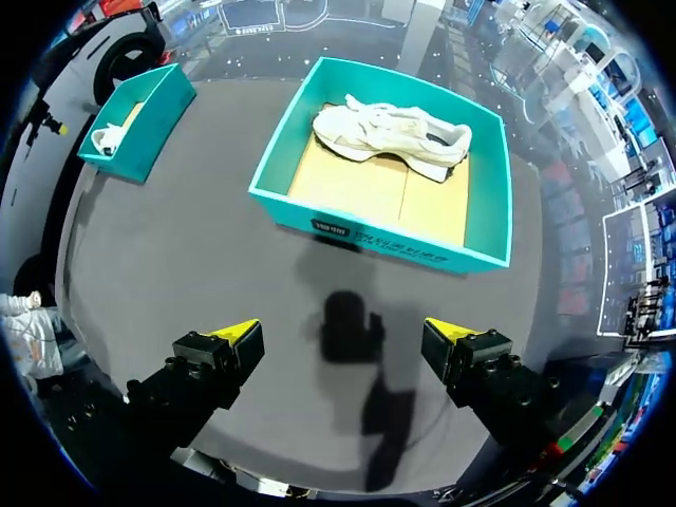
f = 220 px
dist the spot at x=307, y=321 to the table at x=158, y=244? Tell me briefly. Answer: About 36.9 cm.
Would you say the table at x=158, y=244 or the beige-and-white shoe at x=391, y=127 is farther from the camera? Tell me briefly. Answer: My answer is the table.
What's the z-distance of the spot at x=290, y=214 from the camera? Tell me briefly. Answer: Roughly 30.5 cm.
Which would the camera see as farther away: the spot at x=298, y=211 or the spot at x=295, y=265? Tell me briefly. Answer: Looks like the spot at x=295, y=265.
Checking: how far is the spot at x=307, y=321 from my camera right now? Tell me briefly. Answer: Close to 36.4 cm.
Estimate how far the spot at x=522, y=217 lies from the beige-and-white shoe at x=391, y=127 in the physical scene. Tell me briefly. Answer: ~40.3 cm
